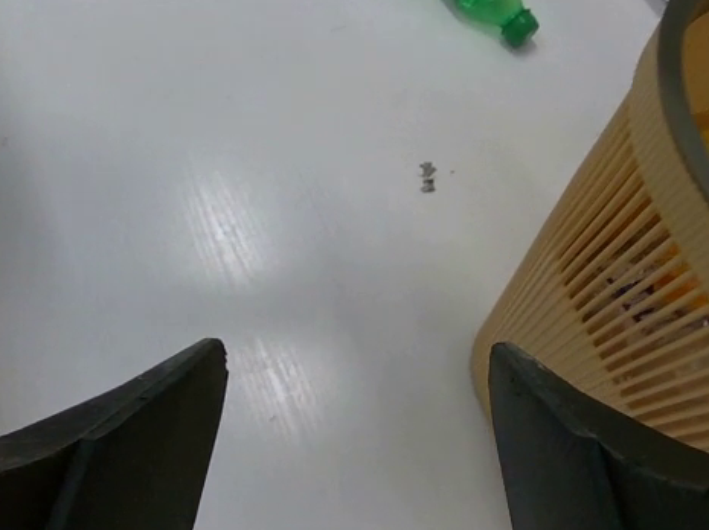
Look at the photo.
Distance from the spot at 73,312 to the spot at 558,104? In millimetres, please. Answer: 441 millimetres.
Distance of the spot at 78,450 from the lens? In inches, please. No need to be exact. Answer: 3 inches.
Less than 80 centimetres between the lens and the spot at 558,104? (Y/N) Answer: Y.
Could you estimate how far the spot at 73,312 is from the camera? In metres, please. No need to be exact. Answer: 0.43 metres.
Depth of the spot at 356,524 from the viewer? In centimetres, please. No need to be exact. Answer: 39 centimetres.
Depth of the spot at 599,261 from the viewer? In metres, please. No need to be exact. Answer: 0.22 metres.
